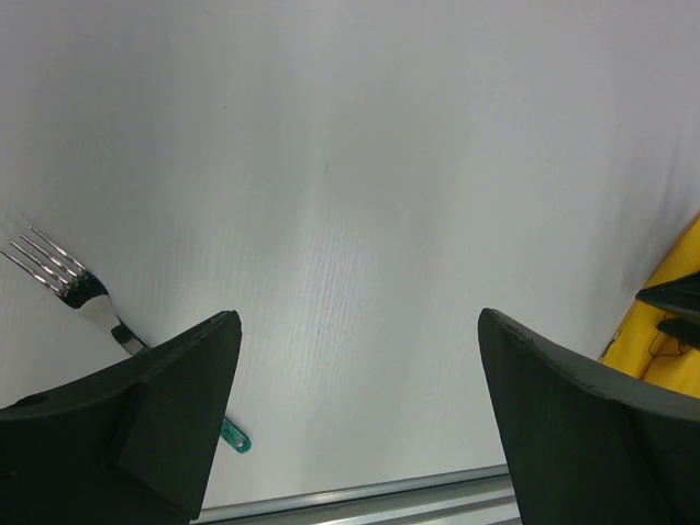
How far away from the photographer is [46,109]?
25.5 cm

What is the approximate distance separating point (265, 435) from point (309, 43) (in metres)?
0.30

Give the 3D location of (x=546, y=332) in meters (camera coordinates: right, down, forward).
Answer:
(0.214, 0.076, 0.463)

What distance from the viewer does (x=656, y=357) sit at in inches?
21.30

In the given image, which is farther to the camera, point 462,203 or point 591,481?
point 462,203

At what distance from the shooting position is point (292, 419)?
1.154 feet

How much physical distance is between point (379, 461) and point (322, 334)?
0.14m

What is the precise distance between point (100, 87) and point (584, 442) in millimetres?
307

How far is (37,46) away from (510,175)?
0.38 meters

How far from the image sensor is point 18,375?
26.8cm

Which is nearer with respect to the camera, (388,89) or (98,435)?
(98,435)

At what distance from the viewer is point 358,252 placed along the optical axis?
35.5cm

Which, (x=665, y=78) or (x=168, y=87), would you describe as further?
(x=665, y=78)

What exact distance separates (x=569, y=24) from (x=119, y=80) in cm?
41.2

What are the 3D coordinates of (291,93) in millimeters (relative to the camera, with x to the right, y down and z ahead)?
(-43, -124, 314)

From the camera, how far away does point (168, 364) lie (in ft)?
0.31

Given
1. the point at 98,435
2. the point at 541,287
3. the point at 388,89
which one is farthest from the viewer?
the point at 541,287

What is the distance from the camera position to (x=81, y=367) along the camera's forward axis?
0.28 metres

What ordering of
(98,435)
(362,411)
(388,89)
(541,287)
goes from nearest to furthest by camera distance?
1. (98,435)
2. (388,89)
3. (362,411)
4. (541,287)

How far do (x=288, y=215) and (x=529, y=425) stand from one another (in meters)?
0.25

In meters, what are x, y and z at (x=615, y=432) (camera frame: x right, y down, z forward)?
(0.043, 0.027, 0.068)

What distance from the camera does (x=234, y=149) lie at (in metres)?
0.30

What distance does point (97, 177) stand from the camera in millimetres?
271
